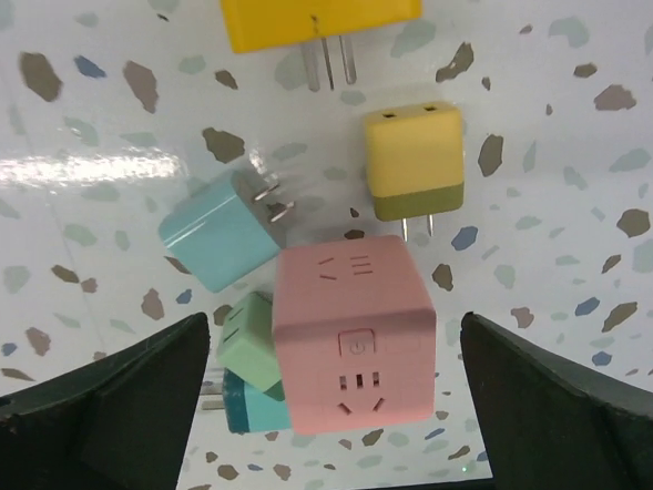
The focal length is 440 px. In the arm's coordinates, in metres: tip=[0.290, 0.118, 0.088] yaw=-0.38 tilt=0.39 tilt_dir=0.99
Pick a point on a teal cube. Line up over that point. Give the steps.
Teal cube: pixel (246, 346)
Spot straight below the gripper: (332, 315)
Offset right in the picture ~ -0.039 m
Offset up in the picture ~ -0.045 m
Picture right, in the arm's axes = (cos(yaw), sin(yaw)) = (cos(-0.38), sin(-0.38)) = (0.929, -0.371)
Picture up, in the arm's axes = (-sin(yaw), cos(yaw)) = (0.371, 0.929)
Move = offset right * picture right + offset up * picture up = -0.039 * (0.929, -0.371) + (-0.045) * (0.371, 0.929) = (-0.053, -0.027) m
Goal = tip + move = (0.290, 0.118) + (-0.053, -0.027) = (0.237, 0.091) m
Distance to move = sqrt((-0.053)**2 + (-0.027)**2) = 0.059 m
Already lined up (within 0.02 m)? 0.059 >= 0.02, so no
